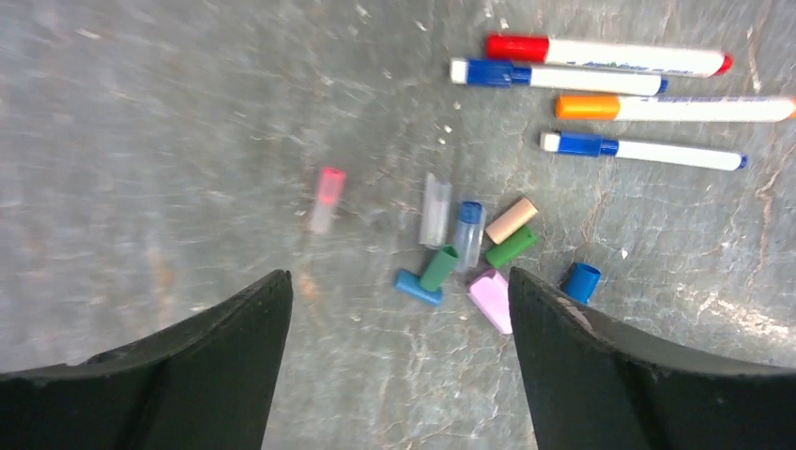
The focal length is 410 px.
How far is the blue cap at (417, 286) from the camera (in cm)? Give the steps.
Physical size ≈ 3.1 cm
Endpoints: (397, 277), (441, 298)
Size in the image = √((441 − 397)² + (298 − 277)²) = 49 px
Depth = focal length × physical size ÷ size in the image = 410 × 3.1 ÷ 49 = 25.9 cm
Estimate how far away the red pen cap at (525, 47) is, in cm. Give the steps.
Physical size ≈ 3.1 cm
Endpoints: (485, 46), (547, 49)
Size in the image = √((547 − 485)² + (49 − 46)²) = 62 px
Depth = focal length × physical size ÷ size in the image = 410 × 3.1 ÷ 62 = 20.5 cm
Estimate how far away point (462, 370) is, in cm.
28.0
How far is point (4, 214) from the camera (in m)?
0.263
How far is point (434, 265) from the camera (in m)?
0.240
